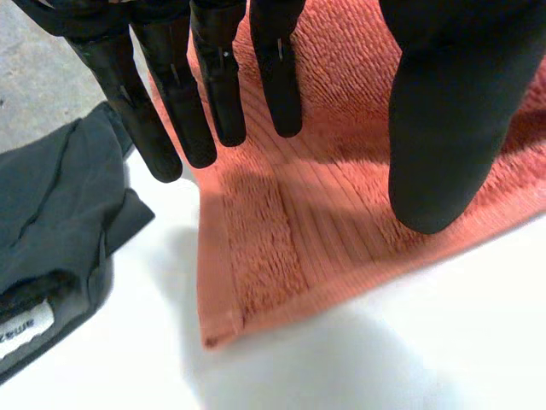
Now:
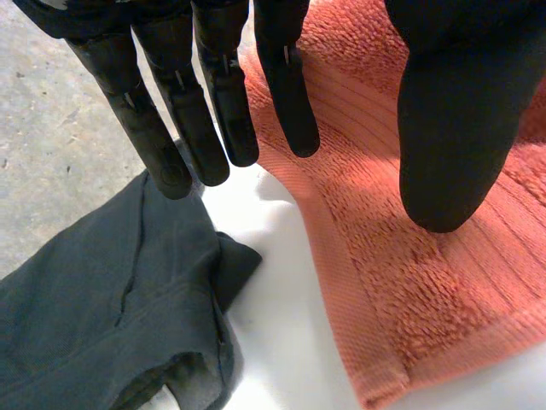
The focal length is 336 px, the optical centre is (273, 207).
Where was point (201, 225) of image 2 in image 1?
[113, 179]
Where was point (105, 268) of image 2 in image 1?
[13, 201]
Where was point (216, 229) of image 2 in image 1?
[127, 185]
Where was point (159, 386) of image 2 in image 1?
[41, 300]
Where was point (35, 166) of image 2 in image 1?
out of view
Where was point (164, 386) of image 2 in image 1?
[45, 300]
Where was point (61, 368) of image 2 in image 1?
out of view
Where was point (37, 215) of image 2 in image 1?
out of view
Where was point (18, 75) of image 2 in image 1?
out of view
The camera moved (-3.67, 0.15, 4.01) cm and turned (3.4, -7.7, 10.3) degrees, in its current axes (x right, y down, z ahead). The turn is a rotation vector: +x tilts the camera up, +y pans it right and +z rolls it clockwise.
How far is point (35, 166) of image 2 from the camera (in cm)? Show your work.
Same point in image 1: out of view, so can't triangulate
Depth ≈ 42.1 cm
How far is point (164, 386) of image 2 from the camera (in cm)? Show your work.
Same point in image 1: (45, 300)
Lens distortion: small
Corrected for the turn = (45, 300) rotated by (-3.4, 7.7, -10.3) degrees = (122, 348)
Parallax in x = 122 - 164 = -42 px
Pixels from centre = 122 - 273 = -151 px
Depth = (focal length · move right - pixels from centre · move ahead) / parallax = (336 · (-3.67) - (-151) · 4.01) / (-42) = (-1233.12 - (-605.51)) / (-42) = -627.61 / (-42) = 14.9 cm
